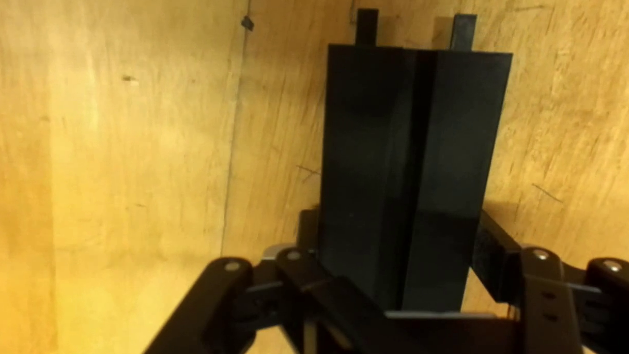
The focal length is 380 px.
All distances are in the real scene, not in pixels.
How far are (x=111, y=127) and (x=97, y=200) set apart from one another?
0.116 ft

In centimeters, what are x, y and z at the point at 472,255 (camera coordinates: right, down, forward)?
(6.4, 3.1, 15.1)

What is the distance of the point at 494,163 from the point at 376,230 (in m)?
0.06

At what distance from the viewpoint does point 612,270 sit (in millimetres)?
110

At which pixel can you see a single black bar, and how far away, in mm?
(363, 143), 133 mm

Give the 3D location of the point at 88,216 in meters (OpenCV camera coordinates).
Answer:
(-0.104, 0.018, 0.177)

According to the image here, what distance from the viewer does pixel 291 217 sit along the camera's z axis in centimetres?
17.4

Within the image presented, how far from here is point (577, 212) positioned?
0.17 m

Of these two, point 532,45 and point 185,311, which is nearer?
point 185,311

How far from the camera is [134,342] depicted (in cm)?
20.0

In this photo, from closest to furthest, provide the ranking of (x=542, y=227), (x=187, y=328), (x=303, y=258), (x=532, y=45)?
(x=187, y=328) < (x=303, y=258) < (x=532, y=45) < (x=542, y=227)

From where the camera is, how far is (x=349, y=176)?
13.7 centimetres

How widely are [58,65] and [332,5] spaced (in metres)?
0.11

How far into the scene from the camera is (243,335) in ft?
0.38

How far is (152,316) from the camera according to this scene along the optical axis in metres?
0.19

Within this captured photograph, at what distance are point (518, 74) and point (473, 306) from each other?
11.3cm

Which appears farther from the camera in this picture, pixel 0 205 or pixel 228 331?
pixel 0 205

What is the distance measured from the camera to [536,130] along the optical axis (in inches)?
6.26
